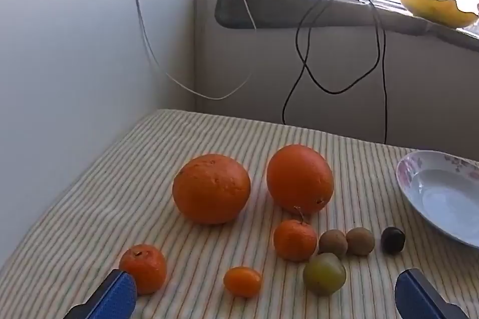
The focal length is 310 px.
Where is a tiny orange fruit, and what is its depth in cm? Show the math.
Pixel: (293, 239)
Edge pixels: (273, 236), (316, 245)
Apparent size = sqrt((316 - 273)^2 + (245 - 236)^2) = 44 px
Physical size ≈ 3.7 cm
Depth = focal length * physical size / apparent size = 310 * 3.7 / 44 = 26.1 cm
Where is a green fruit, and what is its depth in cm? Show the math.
Pixel: (323, 273)
Edge pixels: (305, 287), (341, 263)
Apparent size = sqrt((341 - 305)^2 + (287 - 263)^2) = 43 px
Physical size ≈ 3.3 cm
Depth = focal length * physical size / apparent size = 310 * 3.3 / 43 = 23.8 cm
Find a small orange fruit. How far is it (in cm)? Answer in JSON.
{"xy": [142, 261], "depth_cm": 20.8}
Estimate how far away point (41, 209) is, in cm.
26.8
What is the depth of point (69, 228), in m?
0.260
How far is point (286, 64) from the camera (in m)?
0.578
